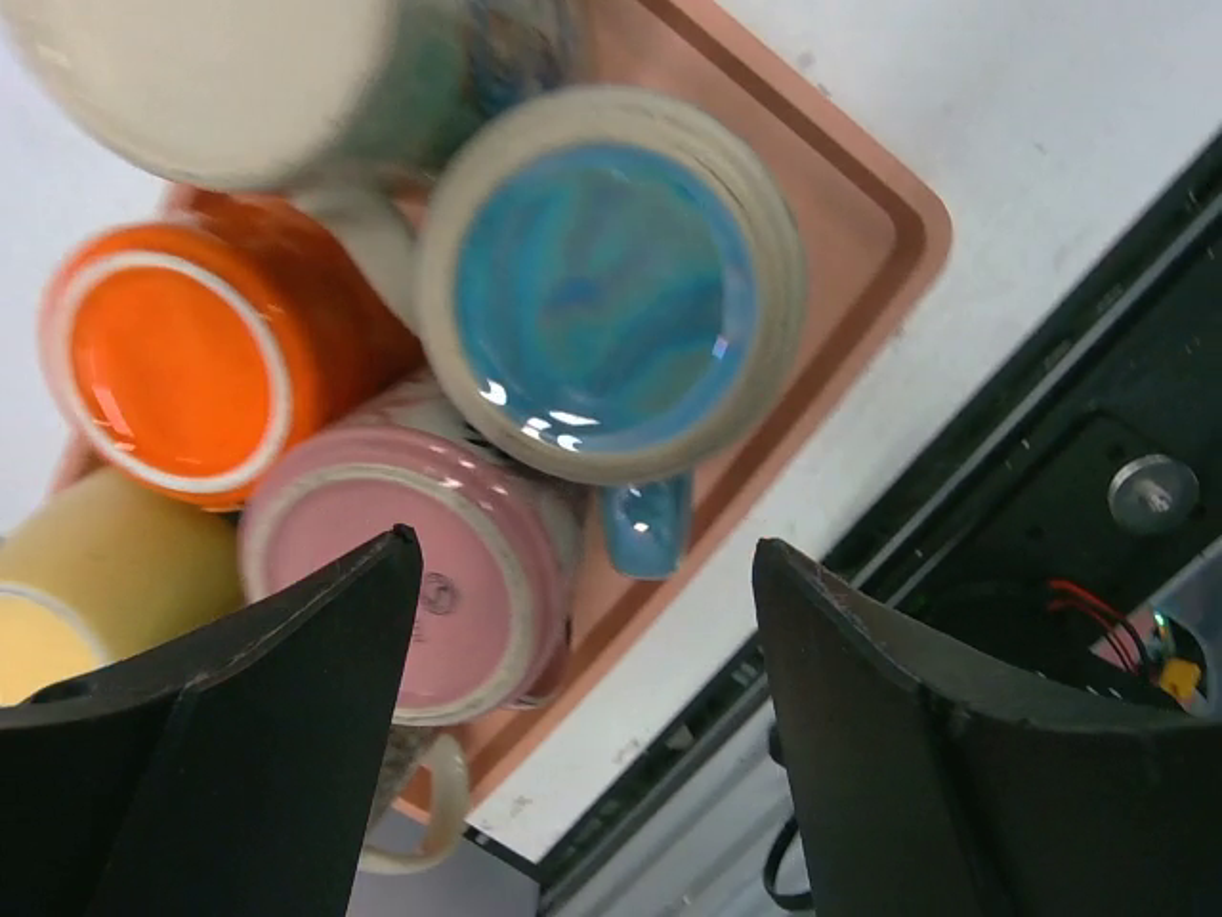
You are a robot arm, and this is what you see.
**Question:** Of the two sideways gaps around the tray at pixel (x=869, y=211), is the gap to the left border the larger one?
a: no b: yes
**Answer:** b

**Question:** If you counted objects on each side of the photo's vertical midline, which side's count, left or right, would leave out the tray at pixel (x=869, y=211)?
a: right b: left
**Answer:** b

